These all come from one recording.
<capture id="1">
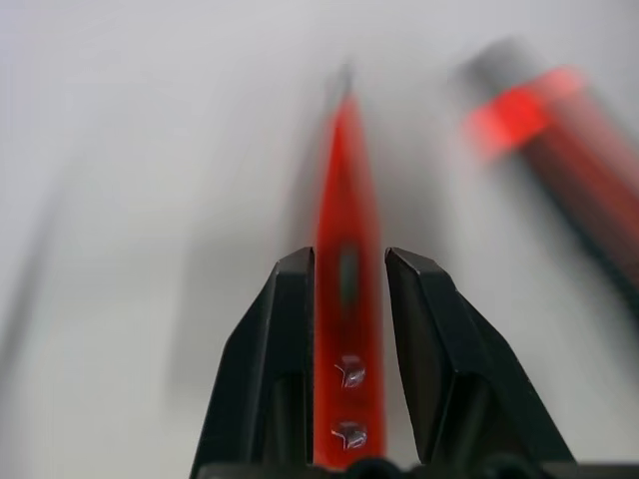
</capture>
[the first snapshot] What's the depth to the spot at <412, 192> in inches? Depth: 4.4 inches.
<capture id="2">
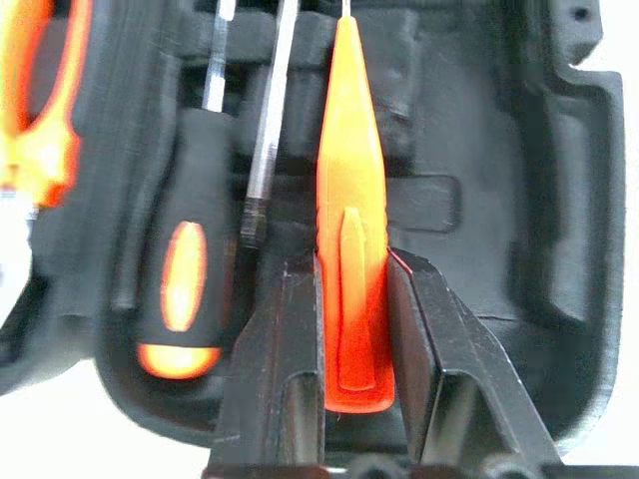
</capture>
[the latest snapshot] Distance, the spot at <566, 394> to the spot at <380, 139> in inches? I'd say 3.2 inches.
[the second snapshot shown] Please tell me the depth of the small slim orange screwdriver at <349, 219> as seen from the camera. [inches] Roughly 3.4 inches from the viewpoint.
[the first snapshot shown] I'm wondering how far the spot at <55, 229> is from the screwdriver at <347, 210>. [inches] Straight line: 3.1 inches.
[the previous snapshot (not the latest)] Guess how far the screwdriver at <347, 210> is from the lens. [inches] That's 4.1 inches.
